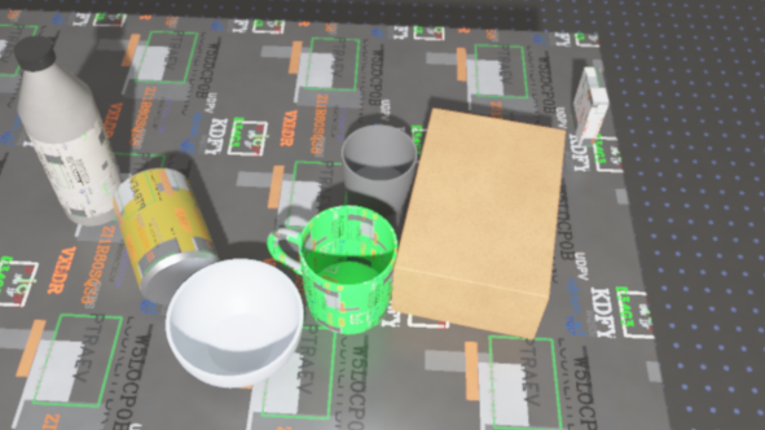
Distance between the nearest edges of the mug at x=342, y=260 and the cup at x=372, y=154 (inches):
1.9
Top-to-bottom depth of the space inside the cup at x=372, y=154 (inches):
2.1
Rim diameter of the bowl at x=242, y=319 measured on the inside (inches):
4.3
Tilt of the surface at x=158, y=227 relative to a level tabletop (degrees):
7
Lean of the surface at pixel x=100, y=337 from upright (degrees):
90
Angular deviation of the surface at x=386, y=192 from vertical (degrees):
2
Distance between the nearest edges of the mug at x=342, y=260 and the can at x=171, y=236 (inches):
1.7
